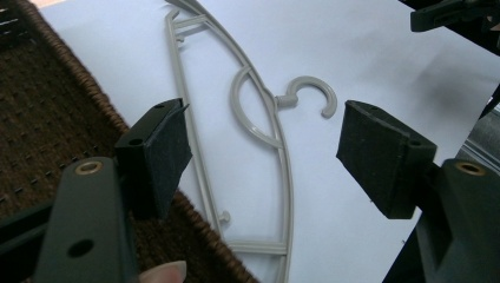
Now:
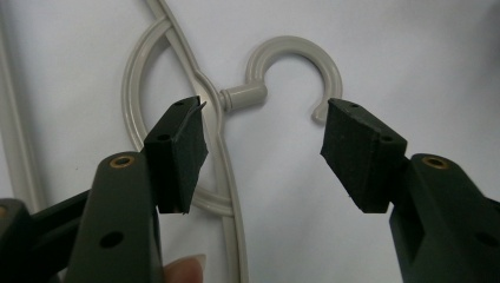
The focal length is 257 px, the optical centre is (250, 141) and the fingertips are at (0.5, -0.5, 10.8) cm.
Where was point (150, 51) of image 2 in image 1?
[241, 79]
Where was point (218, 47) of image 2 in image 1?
[273, 79]
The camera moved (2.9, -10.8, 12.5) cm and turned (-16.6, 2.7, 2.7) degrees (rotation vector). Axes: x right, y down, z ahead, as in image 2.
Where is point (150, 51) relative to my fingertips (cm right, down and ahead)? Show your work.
Same point in image 1: (241, 79)
Lens distortion: small
With the camera's turn undone = (241, 79) rotated by (16.6, -2.7, -2.7) degrees = (222, -8)
Disparity in x = 222 − 150 = 72 px
Pixels from centre = 222 − 250 = -28 px
Depth = (focal length × move right − pixels from centre × move ahead) ÷ disparity = (257 × 2.9 − (-28) × 12.5) ÷ 72 = (745.3 − (-350)) ÷ 72 = 1095.3 ÷ 72 = 15.2 cm
Right of the camera = (x − centre x) × depth ÷ focal length = (150 − 250) × 15.2 ÷ 257 = -5.9 cm
Down from the camera = (y − centre y) × depth ÷ focal length = (51 − 141) × 15.2 ÷ 257 = -5.3 cm
From the fingertips = (right, down, depth) − fingertips = (-5.9, -5.3, 15.2) − (0.5, -0.5, 10.8) = (-6.4, -4.8, 4.4) cm
Would the fingertips close on that exact spot? no
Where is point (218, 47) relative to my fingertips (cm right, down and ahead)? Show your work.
Same point in image 1: (273, 79)
Lens distortion: small
With the camera's turn undone = (273, 79) rotated by (16.6, -2.7, -2.7) degrees = (258, -9)
Disparity in y = -9 − 47 = -56 px
Pixels from centre = -9 − 141 = -150 px
Depth = (focal length × move down − pixels from centre × move ahead) ÷ disparity = (257 × (-10.8) − (-150) × 12.5) ÷ (-56) = (-2775.6 − (-1875)) ÷ (-56) = -900.6 ÷ (-56) = 16.1 cm
Right of the camera = (x − centre x) × depth ÷ focal length = (218 − 250) × 16.1 ÷ 257 = -2.0 cm
Down from the camera = (y − centre y) × depth ÷ focal length = (47 − 141) × 16.1 ÷ 257 = -5.9 cm
From the fingertips = (right, down, depth) − fingertips = (-2.0, -5.9, 16.1) − (0.5, -0.5, 10.8) = (-2.5, -5.4, 5.3) cm
Would the fingertips close on that exact spot? no
